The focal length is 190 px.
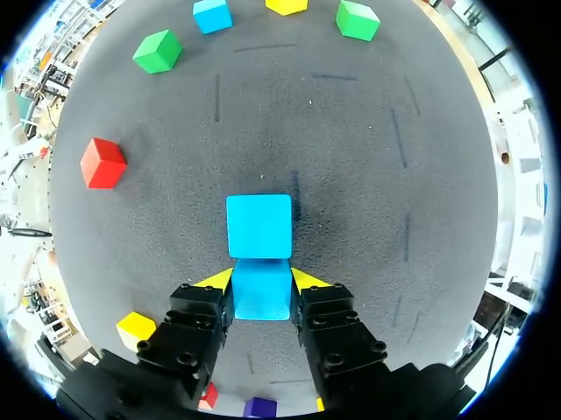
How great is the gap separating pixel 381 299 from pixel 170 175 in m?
0.183

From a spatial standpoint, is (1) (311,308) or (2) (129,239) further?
(2) (129,239)

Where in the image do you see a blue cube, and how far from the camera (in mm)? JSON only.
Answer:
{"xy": [260, 300], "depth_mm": 83}

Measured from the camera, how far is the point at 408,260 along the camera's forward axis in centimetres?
10.7

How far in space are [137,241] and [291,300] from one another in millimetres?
125

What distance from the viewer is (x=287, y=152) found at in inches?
4.37

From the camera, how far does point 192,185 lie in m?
0.116

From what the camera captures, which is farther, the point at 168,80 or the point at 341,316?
the point at 168,80

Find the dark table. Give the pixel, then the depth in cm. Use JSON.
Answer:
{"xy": [378, 175], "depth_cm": 10.7}

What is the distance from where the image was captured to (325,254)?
4.39 inches

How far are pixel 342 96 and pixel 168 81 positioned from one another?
5.50 inches

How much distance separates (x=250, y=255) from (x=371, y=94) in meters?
0.138

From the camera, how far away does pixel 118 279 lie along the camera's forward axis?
0.411ft

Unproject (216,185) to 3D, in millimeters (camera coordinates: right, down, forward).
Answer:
(-33, -12, 115)

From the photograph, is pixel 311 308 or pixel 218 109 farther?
pixel 218 109

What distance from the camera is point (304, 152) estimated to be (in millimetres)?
110

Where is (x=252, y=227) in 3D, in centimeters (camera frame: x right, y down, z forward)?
(-0.8, 1.0, 8.4)

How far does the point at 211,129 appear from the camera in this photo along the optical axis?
11.4 centimetres

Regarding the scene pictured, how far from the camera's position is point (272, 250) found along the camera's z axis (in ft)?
0.275
